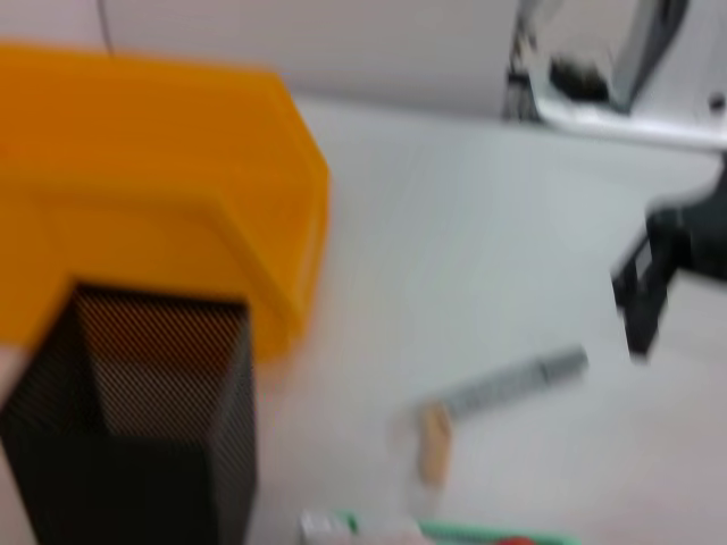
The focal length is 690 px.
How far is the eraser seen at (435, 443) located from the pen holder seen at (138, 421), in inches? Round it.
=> 5 inches
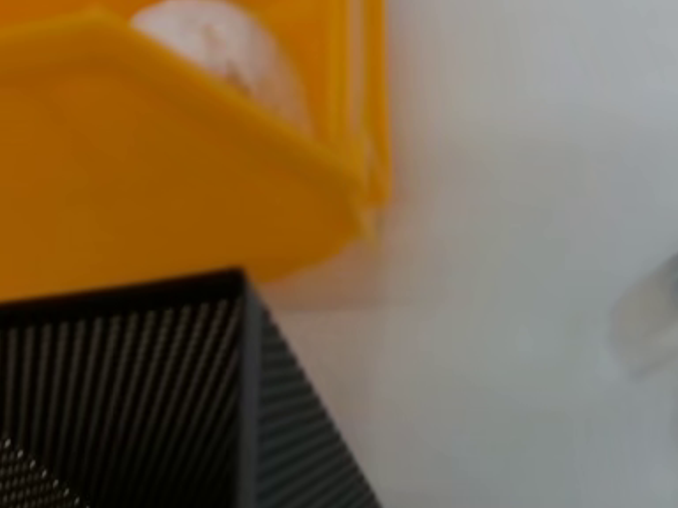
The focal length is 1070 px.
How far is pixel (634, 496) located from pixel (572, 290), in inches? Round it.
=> 2 inches
